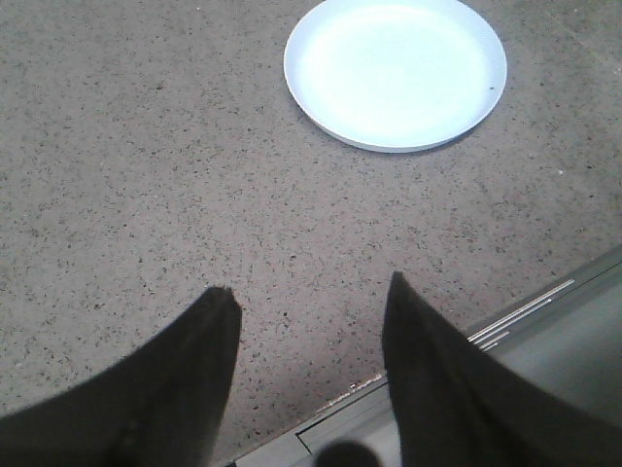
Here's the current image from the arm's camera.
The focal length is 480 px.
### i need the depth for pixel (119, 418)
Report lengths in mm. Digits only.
66

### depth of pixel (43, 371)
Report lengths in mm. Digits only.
305

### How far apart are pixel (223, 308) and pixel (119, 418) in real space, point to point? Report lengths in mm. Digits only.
45

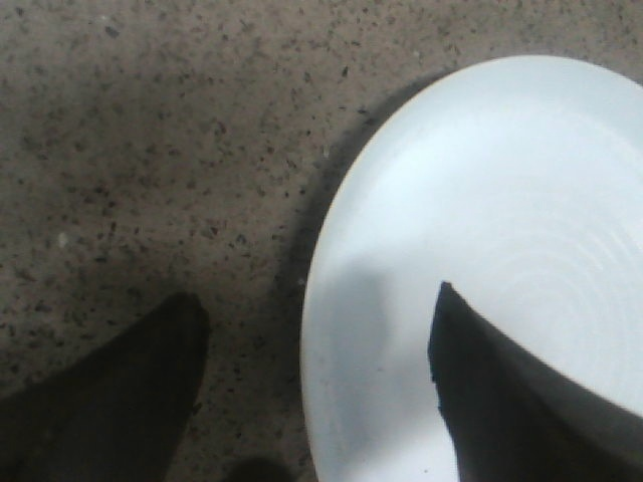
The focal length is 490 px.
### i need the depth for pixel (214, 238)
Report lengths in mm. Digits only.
140

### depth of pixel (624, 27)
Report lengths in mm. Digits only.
211

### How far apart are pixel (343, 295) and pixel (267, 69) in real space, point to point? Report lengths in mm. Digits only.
73

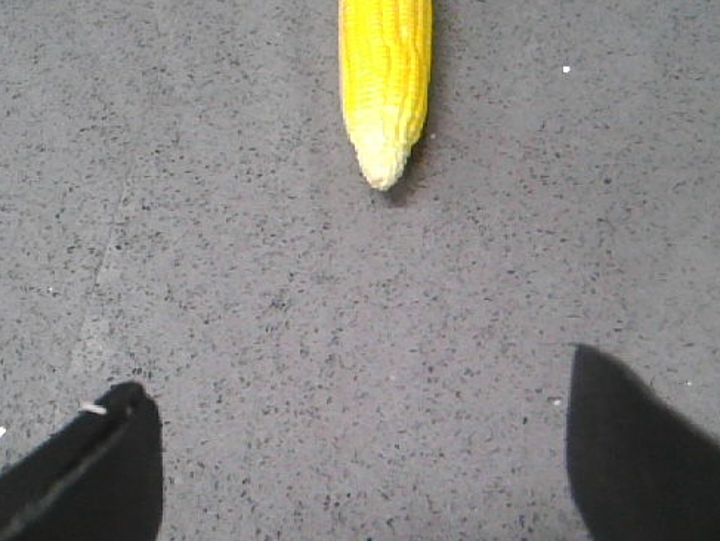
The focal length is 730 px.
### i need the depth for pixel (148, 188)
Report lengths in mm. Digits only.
359

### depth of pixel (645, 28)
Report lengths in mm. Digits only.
413

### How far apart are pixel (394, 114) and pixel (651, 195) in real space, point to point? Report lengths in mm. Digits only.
128

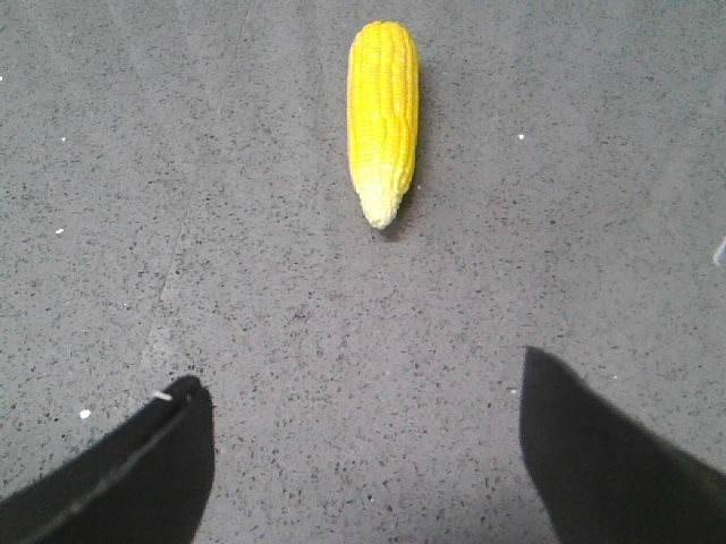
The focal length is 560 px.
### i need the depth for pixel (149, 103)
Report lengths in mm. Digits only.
439

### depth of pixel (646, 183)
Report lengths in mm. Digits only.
370

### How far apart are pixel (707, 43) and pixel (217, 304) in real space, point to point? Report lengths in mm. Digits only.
440

